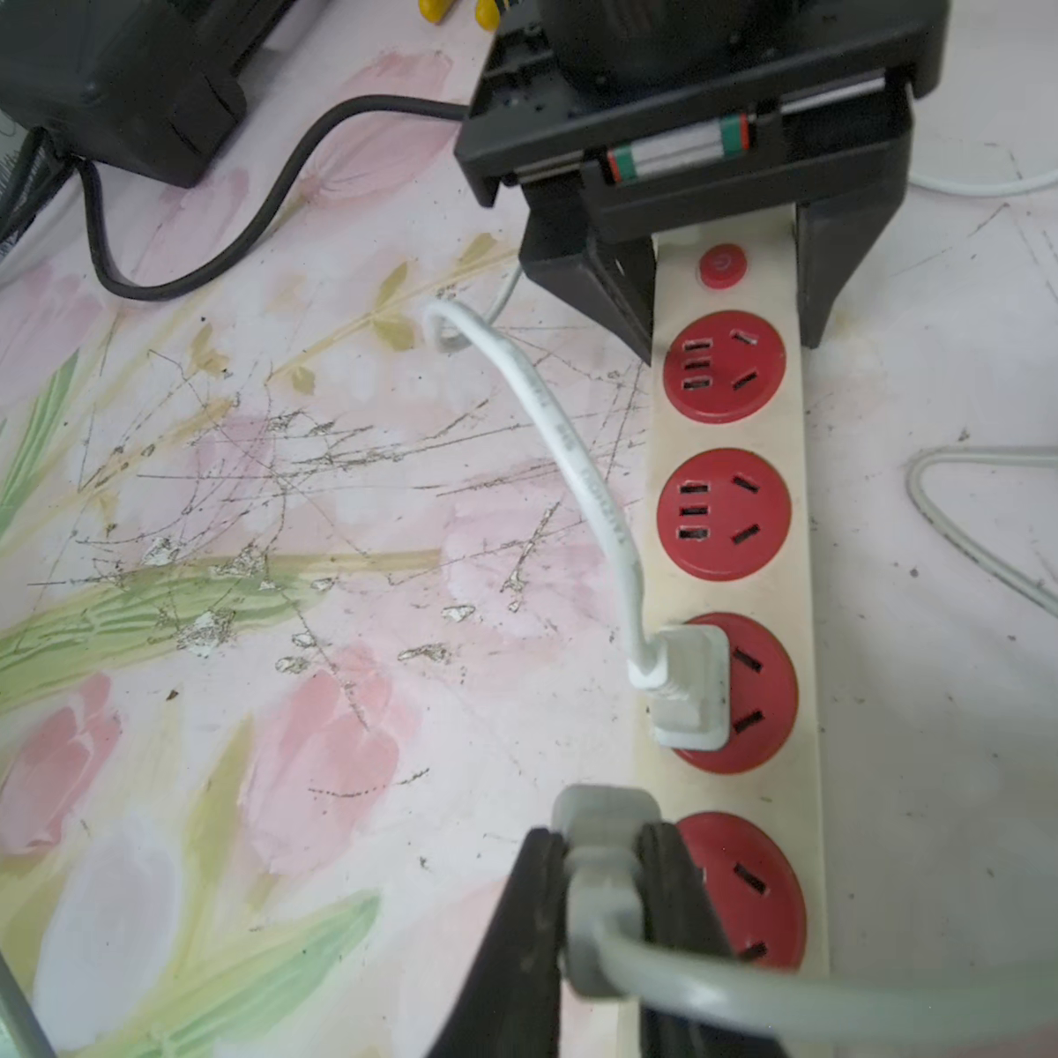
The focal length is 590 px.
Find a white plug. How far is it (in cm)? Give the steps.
Position in the image: (688, 685)
Edge pixels: (679, 624), (679, 748)
Span in the image = 748 - 624 = 124 px
Physical span ≈ 2.9 cm
Depth = focal length · physical span / span in the image = 590 · 2.9 / 124 = 13.8 cm
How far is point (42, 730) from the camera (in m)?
0.25
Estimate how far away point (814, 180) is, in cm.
13.9
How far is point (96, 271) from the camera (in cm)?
35.1
